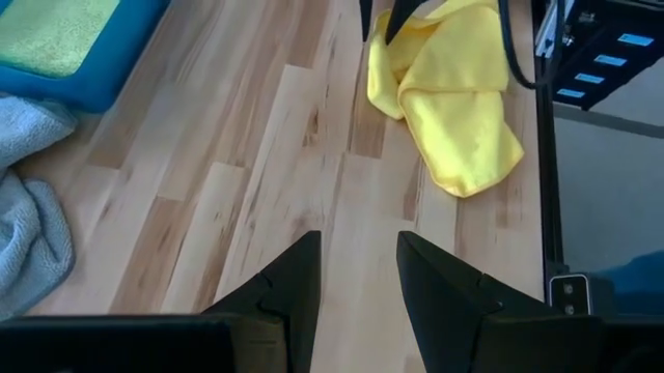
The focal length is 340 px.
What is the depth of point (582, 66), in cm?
55.2
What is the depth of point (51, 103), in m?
0.340
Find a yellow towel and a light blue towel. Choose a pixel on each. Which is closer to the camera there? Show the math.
Yellow towel: pixel (439, 77), depth ≈ 38.2 cm
Light blue towel: pixel (35, 237), depth ≈ 29.9 cm
Compare the depths: 29.9 < 38.2
Closer to the camera: light blue towel
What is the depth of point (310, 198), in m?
0.348
